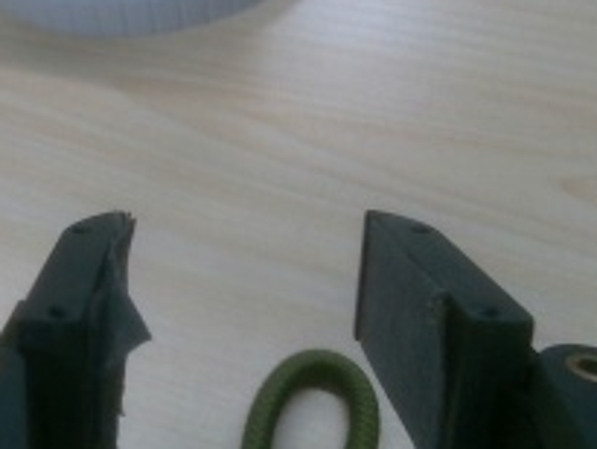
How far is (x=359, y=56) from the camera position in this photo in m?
0.23

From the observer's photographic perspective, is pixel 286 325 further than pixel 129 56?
No

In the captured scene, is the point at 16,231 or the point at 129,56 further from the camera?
the point at 129,56

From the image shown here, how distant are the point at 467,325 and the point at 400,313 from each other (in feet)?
0.05

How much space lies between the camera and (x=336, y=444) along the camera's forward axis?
152 mm

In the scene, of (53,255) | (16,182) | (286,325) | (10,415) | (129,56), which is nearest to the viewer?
(10,415)

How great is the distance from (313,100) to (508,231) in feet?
0.24

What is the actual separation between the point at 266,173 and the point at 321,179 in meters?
0.02

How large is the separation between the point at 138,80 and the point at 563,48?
0.479ft

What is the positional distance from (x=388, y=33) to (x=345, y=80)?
0.03 m

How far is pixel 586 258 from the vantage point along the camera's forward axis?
0.19m

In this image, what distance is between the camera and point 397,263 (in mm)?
92

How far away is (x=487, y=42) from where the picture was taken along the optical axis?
233 millimetres

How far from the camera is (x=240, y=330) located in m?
0.17

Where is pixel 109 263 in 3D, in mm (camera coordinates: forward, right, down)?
(84, -26, 5)

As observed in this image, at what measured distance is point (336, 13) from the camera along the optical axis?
23.9cm

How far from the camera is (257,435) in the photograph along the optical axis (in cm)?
14.8

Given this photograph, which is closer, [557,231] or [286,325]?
[286,325]

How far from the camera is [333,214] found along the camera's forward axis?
189 mm

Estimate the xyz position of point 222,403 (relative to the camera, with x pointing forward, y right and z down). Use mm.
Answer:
(156, -19, 44)

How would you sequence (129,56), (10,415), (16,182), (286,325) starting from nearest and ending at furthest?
1. (10,415)
2. (286,325)
3. (16,182)
4. (129,56)

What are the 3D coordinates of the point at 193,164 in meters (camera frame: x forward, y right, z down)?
(0.197, -0.033, -0.019)

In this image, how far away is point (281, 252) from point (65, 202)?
6.8cm
